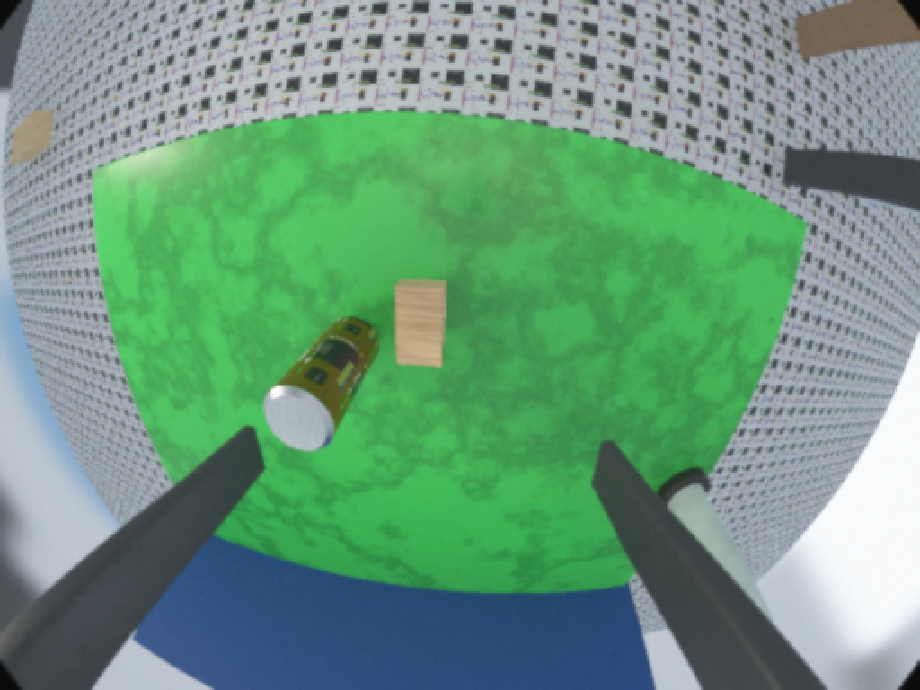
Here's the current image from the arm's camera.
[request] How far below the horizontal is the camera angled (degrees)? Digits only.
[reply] 65
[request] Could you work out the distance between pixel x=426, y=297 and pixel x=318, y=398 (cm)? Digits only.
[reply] 12.1
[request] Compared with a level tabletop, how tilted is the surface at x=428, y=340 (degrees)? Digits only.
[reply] 0
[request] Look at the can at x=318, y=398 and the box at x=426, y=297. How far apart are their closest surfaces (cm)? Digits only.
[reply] 2.1
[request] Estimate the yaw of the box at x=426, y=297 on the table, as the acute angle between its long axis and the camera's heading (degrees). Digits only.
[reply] 2
